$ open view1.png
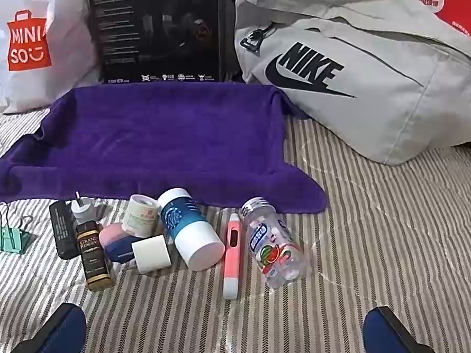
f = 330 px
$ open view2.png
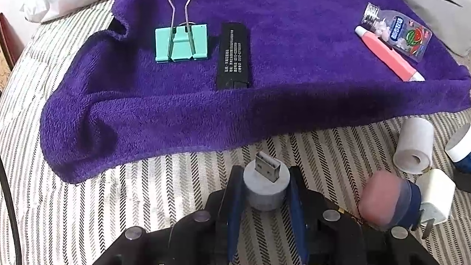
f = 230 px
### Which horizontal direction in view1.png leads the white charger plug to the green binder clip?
left

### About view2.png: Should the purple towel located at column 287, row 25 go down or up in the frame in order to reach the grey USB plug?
down

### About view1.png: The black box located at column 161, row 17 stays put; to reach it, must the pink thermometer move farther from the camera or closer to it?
farther

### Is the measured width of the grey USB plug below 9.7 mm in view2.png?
nope

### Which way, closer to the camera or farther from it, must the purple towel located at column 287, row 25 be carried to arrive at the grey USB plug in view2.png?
closer

